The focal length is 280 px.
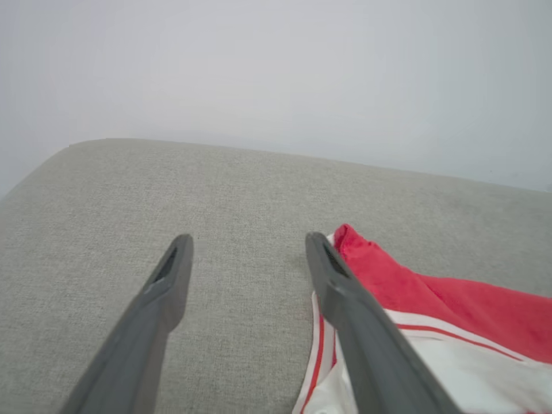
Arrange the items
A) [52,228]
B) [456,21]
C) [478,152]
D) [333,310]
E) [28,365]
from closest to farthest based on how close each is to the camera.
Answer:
[333,310] < [28,365] < [52,228] < [456,21] < [478,152]

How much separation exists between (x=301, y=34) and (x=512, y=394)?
1.730 ft

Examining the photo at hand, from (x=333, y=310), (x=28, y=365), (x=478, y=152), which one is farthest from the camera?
(x=478, y=152)

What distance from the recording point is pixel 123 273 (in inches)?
9.24

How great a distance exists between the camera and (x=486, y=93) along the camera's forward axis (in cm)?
57.8

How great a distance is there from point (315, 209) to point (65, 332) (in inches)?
10.14

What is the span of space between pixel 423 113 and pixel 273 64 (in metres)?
0.323

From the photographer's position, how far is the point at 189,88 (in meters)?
0.536

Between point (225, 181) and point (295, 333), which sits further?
point (225, 181)

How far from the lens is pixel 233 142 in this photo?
2.005 ft

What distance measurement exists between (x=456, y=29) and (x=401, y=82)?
4.60 inches

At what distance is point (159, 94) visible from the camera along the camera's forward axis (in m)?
0.539

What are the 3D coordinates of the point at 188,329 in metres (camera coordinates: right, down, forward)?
(-0.064, 0.090, 0.206)

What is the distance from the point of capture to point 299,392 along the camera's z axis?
0.620 feet

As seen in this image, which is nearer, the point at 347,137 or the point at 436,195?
the point at 436,195

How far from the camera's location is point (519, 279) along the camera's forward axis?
291 mm

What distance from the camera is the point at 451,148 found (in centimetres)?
65.4

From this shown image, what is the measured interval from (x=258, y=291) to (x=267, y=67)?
17.11 inches

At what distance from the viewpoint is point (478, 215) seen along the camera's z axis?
37.5cm

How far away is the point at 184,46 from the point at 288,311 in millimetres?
484

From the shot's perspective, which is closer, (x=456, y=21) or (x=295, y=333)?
(x=295, y=333)

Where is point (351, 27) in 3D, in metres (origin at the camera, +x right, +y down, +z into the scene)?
(0.130, -0.308, 0.485)

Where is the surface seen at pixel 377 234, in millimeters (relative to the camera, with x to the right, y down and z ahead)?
(107, 29, 312)
